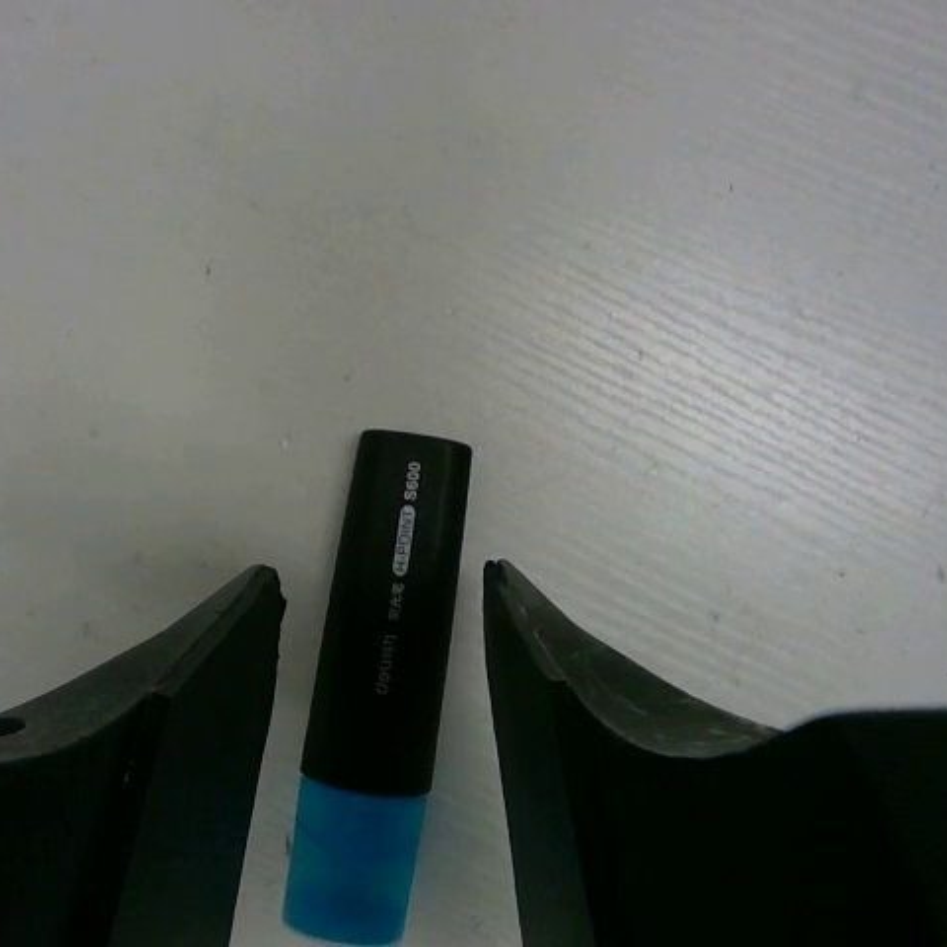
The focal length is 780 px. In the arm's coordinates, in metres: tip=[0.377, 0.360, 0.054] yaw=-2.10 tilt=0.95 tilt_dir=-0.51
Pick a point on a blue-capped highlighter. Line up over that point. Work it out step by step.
Blue-capped highlighter: pixel (367, 768)
Spot straight below the gripper: (385, 576)
Gap right in the image ≈ -0.004 m
Gap up in the image ≈ -0.038 m
Image right, in the arm's axes = (cos(yaw), sin(yaw)) = (cos(-2.10), sin(-2.10)) = (-0.505, -0.863)
Image up, in the arm's axes = (-sin(yaw), cos(yaw)) = (0.863, -0.505)
Move = gap right × image right + gap up × image up = -0.004 × (-0.505, -0.863) + (-0.038) × (0.863, -0.505) = (-0.031, 0.023) m
New position = tip + move = (0.377, 0.360) + (-0.031, 0.023) = (0.346, 0.383) m
Distance to move = √((-0.031)² + 0.023²) = 0.039 m
Lined up already (within 0.02 m)? 0.039 ≥ 0.02, so no
